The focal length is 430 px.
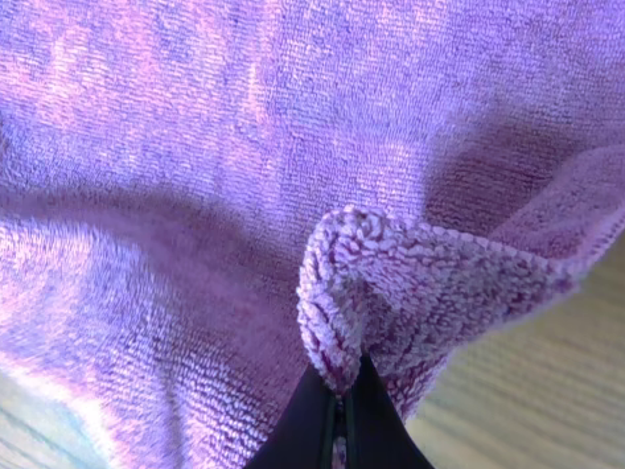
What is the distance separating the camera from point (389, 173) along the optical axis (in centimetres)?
14.9

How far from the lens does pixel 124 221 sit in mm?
169

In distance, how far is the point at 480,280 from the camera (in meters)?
0.09

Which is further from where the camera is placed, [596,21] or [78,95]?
[78,95]

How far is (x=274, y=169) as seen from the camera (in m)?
0.16

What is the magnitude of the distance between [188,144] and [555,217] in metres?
0.13

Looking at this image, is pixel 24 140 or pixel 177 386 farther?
pixel 24 140

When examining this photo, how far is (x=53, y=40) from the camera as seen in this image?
173 mm

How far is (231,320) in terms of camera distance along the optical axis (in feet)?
0.50

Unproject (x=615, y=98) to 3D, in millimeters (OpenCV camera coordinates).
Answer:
(97, -44, 131)

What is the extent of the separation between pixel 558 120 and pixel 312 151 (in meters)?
0.08

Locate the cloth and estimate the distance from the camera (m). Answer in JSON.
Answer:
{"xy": [354, 308], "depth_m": 0.083}

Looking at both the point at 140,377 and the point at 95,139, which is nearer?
the point at 140,377

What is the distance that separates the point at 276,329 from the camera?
5.98 inches

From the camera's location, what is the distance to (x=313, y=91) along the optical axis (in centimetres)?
15.2

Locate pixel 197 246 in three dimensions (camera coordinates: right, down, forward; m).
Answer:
(-0.044, 0.005, 0.166)

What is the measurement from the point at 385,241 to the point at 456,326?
0.102 ft

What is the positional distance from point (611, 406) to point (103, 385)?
183mm
